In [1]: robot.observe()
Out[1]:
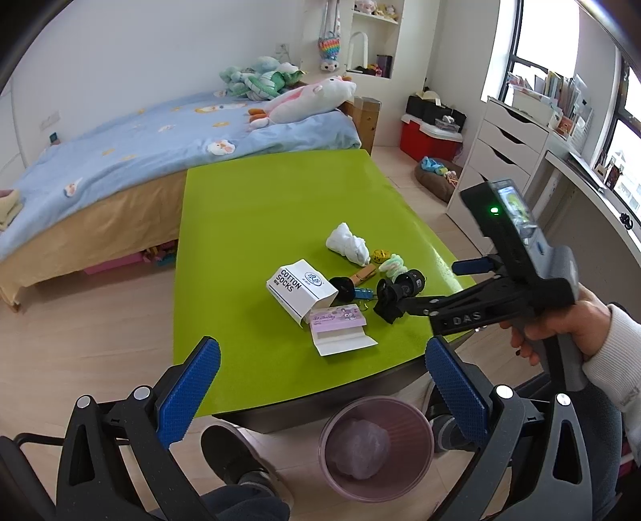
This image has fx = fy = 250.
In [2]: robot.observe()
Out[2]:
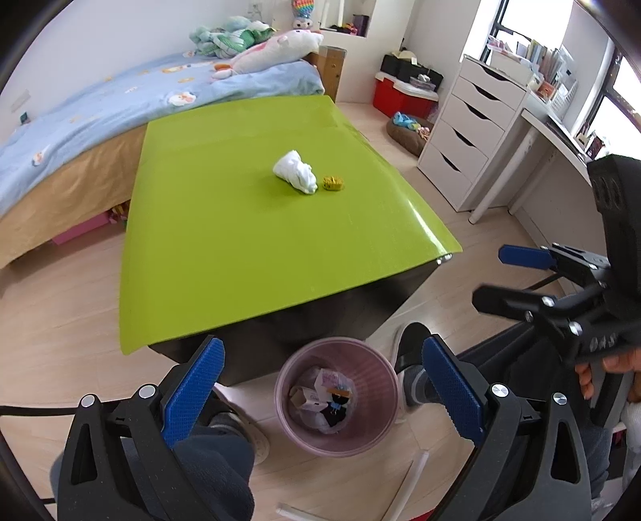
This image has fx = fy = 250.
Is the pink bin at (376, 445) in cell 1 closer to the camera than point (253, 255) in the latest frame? no
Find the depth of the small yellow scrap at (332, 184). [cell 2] 0.338 m
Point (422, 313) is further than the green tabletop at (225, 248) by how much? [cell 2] 0.442 m
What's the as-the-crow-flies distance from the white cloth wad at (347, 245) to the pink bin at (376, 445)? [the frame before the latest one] 0.488 m
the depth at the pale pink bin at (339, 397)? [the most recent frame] 0.513 m
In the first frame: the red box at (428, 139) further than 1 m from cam yes
